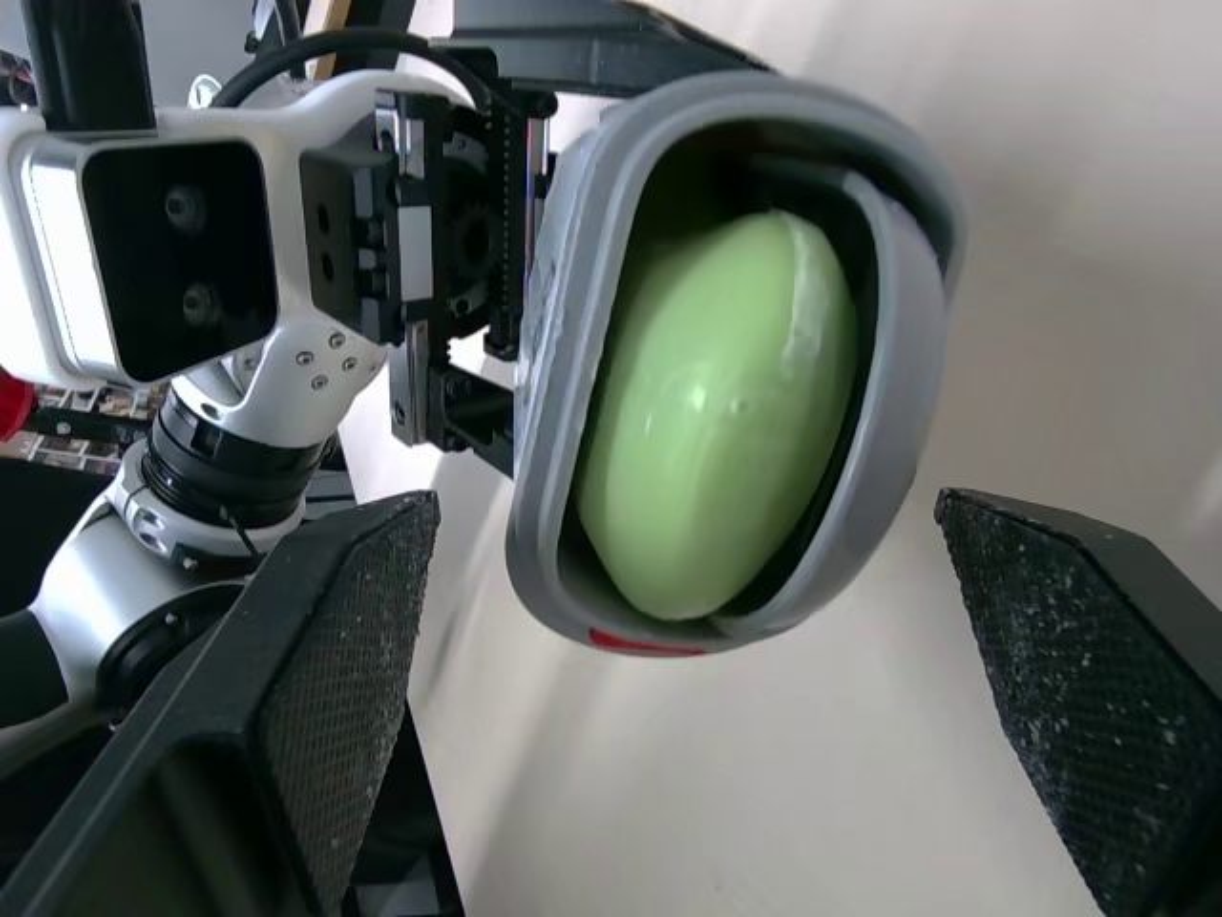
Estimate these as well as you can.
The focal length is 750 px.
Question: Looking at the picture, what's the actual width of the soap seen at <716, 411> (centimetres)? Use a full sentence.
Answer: The soap seen at <716, 411> has a width of 2.5 centimetres.

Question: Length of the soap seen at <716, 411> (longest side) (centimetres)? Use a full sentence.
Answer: Measured along its longest side, the soap seen at <716, 411> is about 4.6 centimetres.

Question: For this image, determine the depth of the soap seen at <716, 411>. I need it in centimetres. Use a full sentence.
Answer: From where the picture was taken, the soap seen at <716, 411> is about 7.0 centimetres away.

